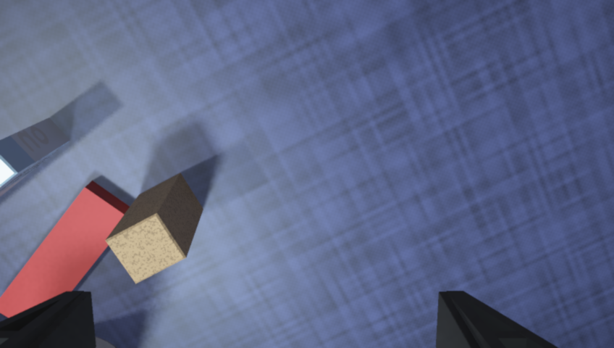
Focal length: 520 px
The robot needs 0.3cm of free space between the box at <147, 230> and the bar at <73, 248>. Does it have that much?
yep
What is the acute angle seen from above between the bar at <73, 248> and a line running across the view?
50 degrees
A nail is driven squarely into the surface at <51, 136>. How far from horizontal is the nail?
0 degrees
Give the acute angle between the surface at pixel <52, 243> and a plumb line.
90 degrees
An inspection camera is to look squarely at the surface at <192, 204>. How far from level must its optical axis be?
0 degrees
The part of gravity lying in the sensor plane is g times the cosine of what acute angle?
73 degrees
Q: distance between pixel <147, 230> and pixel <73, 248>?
7.5cm
